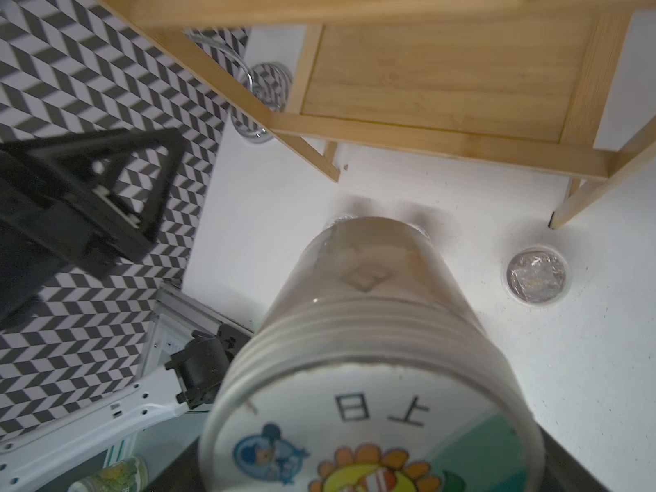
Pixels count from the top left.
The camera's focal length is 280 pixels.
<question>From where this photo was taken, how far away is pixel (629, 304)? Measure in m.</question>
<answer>0.286</answer>
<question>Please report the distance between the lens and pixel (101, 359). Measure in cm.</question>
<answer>57.6</answer>
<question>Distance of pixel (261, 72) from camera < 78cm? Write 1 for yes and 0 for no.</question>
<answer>1</answer>
